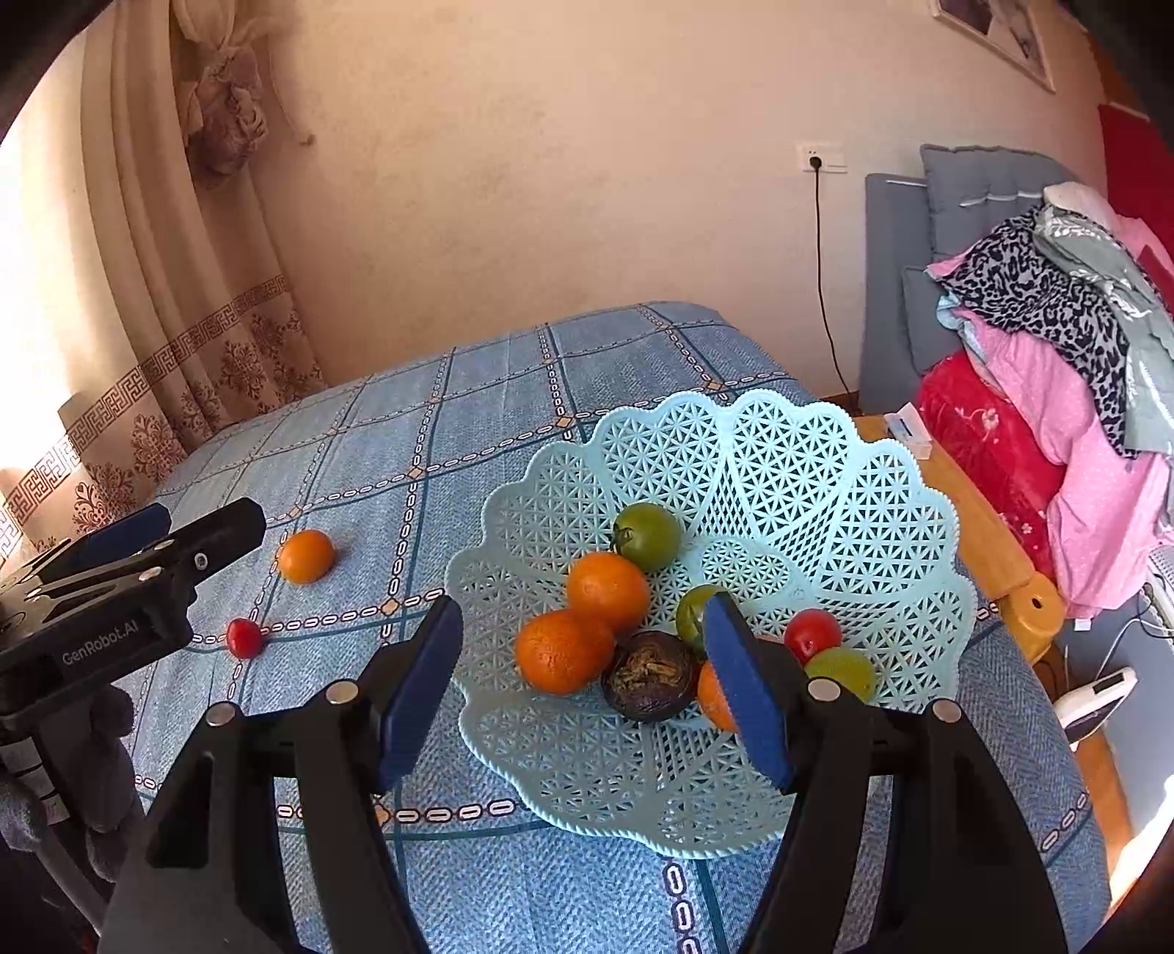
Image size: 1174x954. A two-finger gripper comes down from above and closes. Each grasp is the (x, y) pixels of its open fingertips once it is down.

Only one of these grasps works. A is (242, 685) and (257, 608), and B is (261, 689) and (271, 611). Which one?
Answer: A

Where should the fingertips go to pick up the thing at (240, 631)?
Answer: [[231, 672], [269, 616]]

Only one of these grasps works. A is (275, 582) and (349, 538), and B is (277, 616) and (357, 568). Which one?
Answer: A

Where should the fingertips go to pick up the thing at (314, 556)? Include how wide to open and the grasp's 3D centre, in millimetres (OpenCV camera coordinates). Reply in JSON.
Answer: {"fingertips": [[269, 594], [357, 534]], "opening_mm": 84, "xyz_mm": [-192, 57, 275]}

